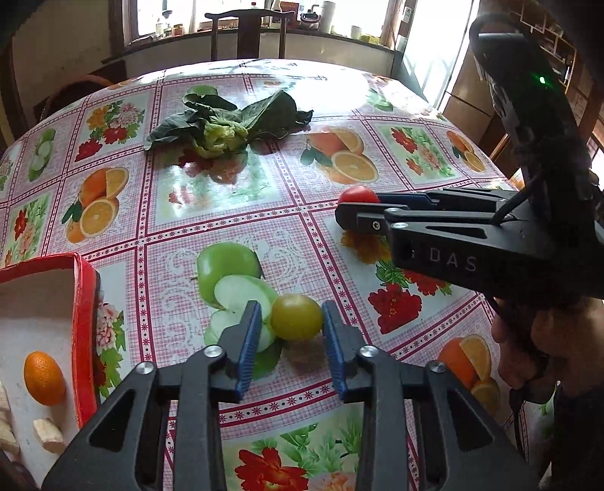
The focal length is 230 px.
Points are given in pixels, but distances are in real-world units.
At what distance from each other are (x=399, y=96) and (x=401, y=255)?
38.3 centimetres

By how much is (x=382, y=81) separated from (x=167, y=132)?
40.1 cm

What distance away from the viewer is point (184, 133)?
0.614 ft

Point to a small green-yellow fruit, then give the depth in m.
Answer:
(296,317), 0.108 m

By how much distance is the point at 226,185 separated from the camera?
0.181 meters

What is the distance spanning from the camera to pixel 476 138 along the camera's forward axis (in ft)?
3.525

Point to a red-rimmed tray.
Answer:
[84,325]

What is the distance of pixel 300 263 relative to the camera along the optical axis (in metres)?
0.150

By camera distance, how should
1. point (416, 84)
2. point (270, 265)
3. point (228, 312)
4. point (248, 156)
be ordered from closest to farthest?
1. point (228, 312)
2. point (270, 265)
3. point (248, 156)
4. point (416, 84)

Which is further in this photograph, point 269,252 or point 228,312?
point 269,252

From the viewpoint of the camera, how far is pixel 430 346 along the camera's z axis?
0.408ft

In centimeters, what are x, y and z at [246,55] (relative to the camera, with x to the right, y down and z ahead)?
(-22.7, -100.7, 89.4)

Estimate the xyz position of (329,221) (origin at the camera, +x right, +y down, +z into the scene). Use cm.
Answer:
(3.0, -2.0, 17.4)

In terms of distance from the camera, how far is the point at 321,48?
1.024 m

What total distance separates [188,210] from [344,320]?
0.444 ft

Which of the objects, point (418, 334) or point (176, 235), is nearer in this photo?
point (418, 334)

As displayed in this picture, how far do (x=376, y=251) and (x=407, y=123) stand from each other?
23.6cm

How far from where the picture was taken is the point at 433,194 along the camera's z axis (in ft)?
0.451

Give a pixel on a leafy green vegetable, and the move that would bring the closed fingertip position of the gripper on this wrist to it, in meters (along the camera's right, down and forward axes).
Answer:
(227, 127), offset (-0.054, -0.139, 0.047)

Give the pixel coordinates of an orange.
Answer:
(44, 377)

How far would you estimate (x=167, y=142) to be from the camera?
0.597ft
